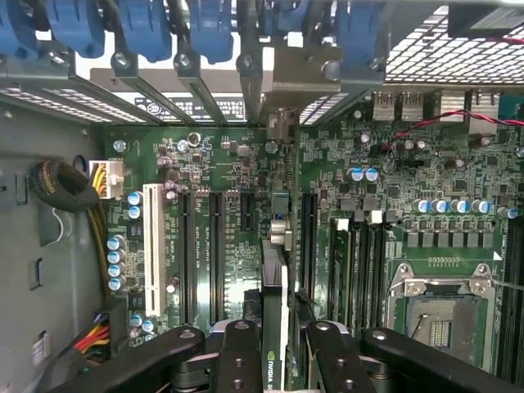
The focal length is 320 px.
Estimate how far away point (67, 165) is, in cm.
17.1
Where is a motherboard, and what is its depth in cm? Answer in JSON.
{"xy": [388, 225], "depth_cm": 20.4}
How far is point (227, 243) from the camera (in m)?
0.219
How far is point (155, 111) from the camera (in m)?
0.171
